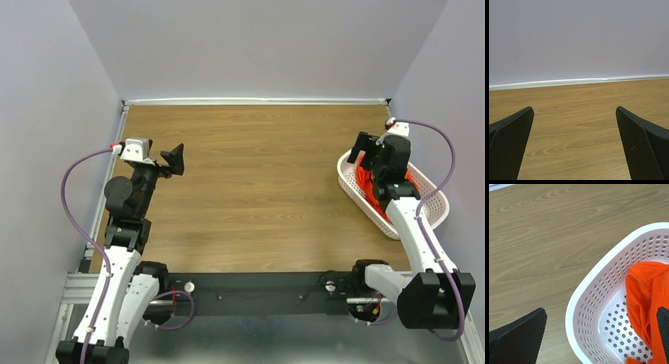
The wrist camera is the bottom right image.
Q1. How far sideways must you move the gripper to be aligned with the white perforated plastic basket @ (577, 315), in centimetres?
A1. left: 3.6 centimetres

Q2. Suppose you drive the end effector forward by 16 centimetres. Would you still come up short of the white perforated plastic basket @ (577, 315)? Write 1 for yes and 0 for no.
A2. 0

